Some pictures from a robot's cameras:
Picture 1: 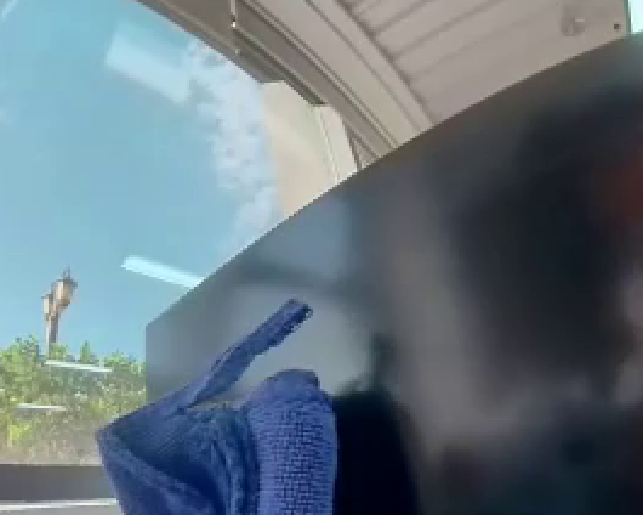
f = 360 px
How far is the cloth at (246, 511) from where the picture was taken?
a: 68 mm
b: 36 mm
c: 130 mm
a
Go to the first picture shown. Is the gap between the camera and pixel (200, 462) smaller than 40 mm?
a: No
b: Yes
a
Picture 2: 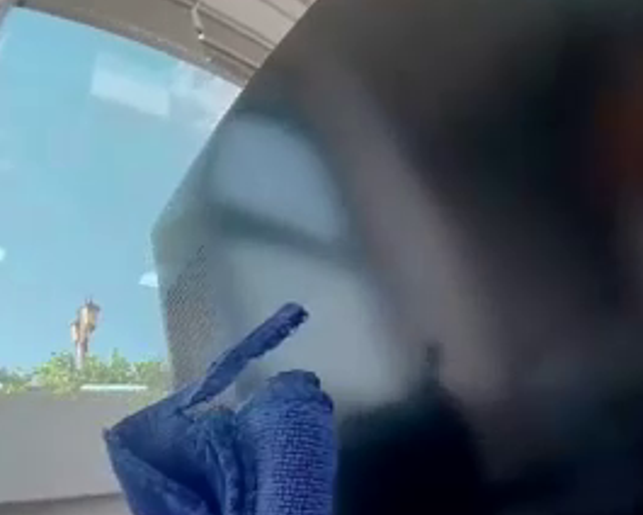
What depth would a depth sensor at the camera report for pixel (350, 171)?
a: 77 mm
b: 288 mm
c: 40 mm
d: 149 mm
d
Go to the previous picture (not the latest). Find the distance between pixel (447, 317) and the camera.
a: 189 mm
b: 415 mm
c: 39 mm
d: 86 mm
d
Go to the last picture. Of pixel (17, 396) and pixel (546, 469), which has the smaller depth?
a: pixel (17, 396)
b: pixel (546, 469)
b
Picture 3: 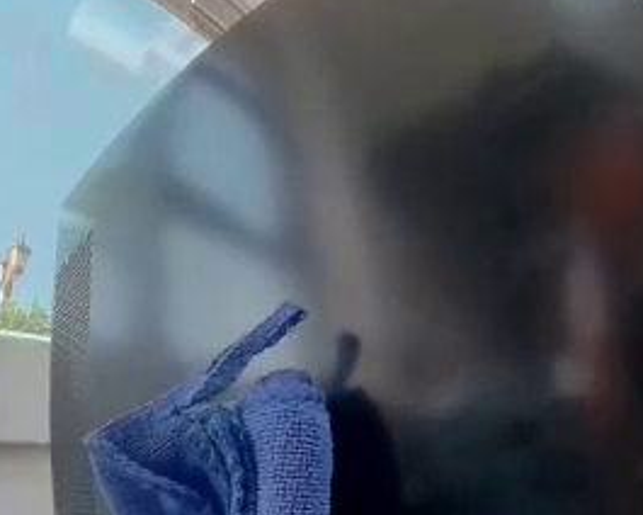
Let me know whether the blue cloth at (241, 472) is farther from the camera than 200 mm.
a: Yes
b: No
b
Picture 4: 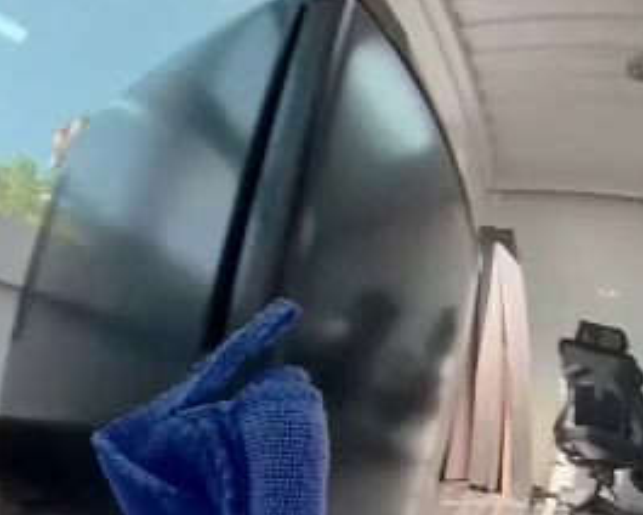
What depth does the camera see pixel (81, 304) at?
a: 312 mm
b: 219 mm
b
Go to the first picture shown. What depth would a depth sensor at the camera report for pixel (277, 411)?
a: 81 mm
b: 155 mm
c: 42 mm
a
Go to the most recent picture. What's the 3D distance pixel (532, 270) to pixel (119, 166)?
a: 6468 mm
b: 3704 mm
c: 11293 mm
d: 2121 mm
b
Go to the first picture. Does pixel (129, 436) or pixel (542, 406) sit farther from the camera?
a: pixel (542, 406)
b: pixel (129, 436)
b
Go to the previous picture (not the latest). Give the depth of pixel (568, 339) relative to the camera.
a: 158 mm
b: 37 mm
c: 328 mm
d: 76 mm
d
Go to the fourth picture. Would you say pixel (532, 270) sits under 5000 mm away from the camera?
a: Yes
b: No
a
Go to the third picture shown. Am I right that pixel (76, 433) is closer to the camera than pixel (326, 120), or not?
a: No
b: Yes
a
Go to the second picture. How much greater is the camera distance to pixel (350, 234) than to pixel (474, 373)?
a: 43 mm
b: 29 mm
a
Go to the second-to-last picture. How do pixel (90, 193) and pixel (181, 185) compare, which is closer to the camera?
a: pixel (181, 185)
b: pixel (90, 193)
a
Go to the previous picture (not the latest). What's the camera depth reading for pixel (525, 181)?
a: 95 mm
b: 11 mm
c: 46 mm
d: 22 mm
a
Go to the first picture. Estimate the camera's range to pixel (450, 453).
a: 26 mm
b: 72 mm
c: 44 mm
b
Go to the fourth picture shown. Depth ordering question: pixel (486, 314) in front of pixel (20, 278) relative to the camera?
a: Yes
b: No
b
